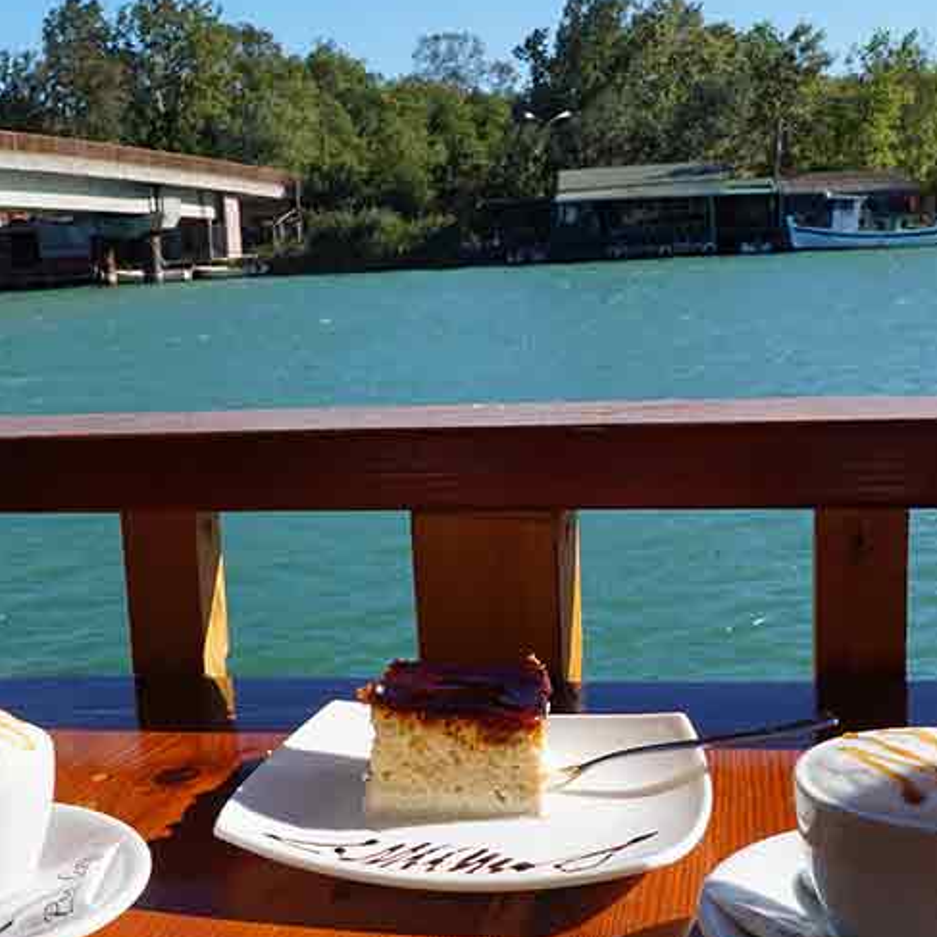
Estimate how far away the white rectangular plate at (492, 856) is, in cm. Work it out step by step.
Endpoints: (227, 800), (711, 819)
Physical span ≈ 29.9 cm
Span in the image = sqrt((711 - 227)^2 + (819 - 800)^2) = 484 px
Focal length ≈ 1550 px
Depth = focal length * physical span / span in the image = 1550 * 29.9 / 484 = 95.8 cm
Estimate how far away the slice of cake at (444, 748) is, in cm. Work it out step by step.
Endpoints: (361, 695), (551, 695)
Physical span ≈ 11.9 cm
Span in the image = 551 - 361 = 190 px
Depth = focal length * physical span / span in the image = 1550 * 11.9 / 190 = 97.1 cm
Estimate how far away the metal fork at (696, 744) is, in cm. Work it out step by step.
Endpoints: (557, 775), (836, 717)
Physical span ≈ 18.6 cm
Span in the image = sqrt((836 - 557)^2 + (775 - 717)^2) = 285 px
Depth = focal length * physical span / span in the image = 1550 * 18.6 / 285 = 101.2 cm
